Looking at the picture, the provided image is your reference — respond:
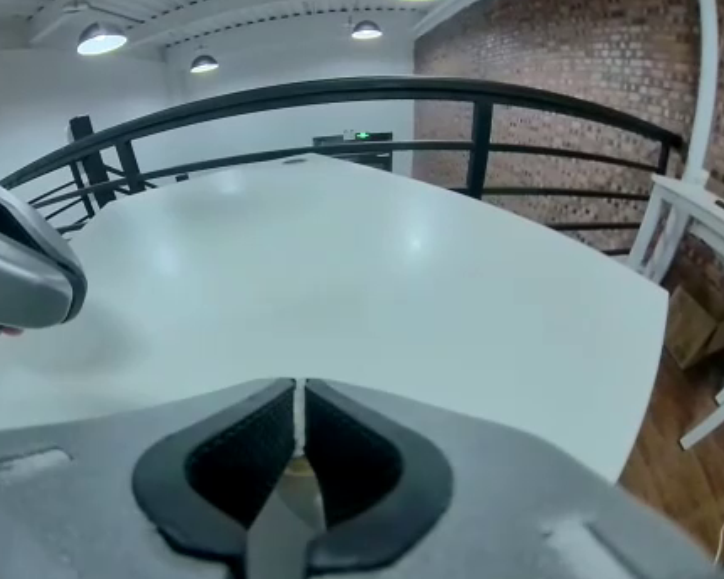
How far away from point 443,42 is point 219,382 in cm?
525.5

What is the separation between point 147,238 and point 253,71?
5.726 metres

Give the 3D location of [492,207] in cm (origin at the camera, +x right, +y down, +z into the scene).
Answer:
(18.0, -10.4, 33.0)

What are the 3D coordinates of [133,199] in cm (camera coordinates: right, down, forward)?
(-56.0, -21.5, 44.6)

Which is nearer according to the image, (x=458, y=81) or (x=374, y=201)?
(x=374, y=201)

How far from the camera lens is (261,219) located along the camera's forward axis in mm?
309

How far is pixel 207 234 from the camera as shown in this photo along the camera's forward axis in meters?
0.277

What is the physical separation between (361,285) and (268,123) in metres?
5.754

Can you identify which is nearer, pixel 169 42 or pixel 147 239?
pixel 147 239

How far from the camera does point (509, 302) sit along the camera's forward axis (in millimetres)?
189

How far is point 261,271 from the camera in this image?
0.715 feet

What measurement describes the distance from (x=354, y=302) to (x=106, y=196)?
110.47 inches

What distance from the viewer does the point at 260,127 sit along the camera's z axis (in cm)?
440.9

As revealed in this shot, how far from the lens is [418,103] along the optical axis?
4739 mm

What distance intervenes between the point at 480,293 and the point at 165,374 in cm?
22.8

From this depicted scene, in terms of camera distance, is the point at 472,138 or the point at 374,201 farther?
the point at 472,138

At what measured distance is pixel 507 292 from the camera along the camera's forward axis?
0.650 feet

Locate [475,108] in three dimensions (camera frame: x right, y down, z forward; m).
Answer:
(0.443, -0.625, 0.782)

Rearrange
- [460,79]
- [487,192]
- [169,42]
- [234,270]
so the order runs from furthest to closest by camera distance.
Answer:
[169,42] > [487,192] > [460,79] > [234,270]

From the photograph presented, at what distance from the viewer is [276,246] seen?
254mm

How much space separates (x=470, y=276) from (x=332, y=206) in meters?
0.209

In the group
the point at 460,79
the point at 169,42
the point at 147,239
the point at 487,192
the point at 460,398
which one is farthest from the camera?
the point at 169,42

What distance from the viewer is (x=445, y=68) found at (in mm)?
3367
